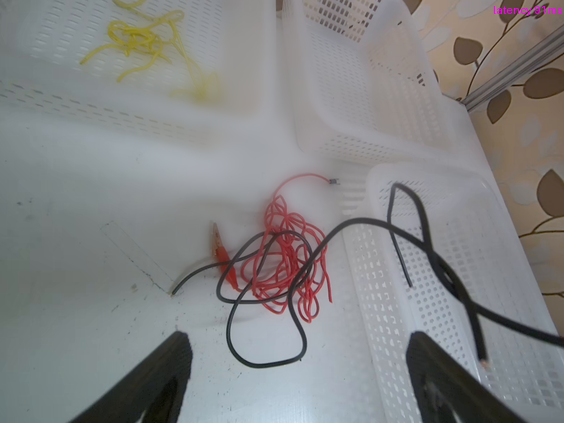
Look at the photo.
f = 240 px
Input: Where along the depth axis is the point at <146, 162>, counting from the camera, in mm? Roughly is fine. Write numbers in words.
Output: Two hundred sixty millimetres.
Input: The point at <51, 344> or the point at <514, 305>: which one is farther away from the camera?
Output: The point at <514, 305>.
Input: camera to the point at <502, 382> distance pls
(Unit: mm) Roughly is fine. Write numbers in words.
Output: Three hundred nine millimetres.
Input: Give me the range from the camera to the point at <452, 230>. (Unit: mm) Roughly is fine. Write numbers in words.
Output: Three hundred seventy millimetres.
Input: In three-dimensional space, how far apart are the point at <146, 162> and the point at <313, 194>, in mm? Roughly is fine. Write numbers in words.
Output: Two hundred two millimetres.
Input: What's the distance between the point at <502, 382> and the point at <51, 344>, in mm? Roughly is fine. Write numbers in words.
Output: Five hundred seventeen millimetres.
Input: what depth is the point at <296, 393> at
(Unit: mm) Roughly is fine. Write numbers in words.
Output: Two hundred forty-one millimetres.
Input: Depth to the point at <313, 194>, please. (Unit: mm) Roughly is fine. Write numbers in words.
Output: Three hundred thirty-two millimetres.
